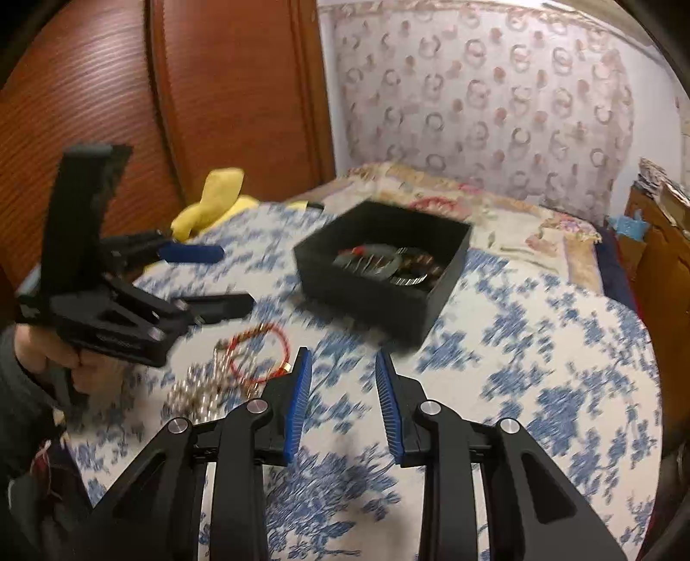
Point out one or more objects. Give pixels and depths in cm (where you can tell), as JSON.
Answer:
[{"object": "black open box", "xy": [367, 298], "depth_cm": 20.4}, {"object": "yellow plush toy", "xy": [216, 199], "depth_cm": 58.9}, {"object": "red cord bracelet", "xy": [283, 341]}]

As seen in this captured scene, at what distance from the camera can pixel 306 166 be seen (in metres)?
1.218

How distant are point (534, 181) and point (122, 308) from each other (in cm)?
212.9

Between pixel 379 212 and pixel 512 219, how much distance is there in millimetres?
929

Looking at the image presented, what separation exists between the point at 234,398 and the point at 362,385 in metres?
0.098

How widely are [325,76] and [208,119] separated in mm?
1518

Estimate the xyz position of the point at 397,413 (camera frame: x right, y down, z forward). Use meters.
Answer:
(0.018, 0.041, 0.081)

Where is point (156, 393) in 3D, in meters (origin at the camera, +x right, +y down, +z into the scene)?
(-0.167, 0.091, 0.182)

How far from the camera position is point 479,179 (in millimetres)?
1666

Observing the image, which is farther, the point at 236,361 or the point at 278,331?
the point at 278,331

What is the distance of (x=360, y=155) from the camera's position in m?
2.084

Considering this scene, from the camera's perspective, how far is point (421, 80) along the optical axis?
4.591 ft

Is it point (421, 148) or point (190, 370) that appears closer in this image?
point (190, 370)

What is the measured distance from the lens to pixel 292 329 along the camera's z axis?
0.233 metres

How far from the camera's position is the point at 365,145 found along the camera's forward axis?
1997mm

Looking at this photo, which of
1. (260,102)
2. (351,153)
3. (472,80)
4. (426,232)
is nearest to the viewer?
(426,232)

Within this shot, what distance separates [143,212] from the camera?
657 mm

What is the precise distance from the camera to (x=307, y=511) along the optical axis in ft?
0.384
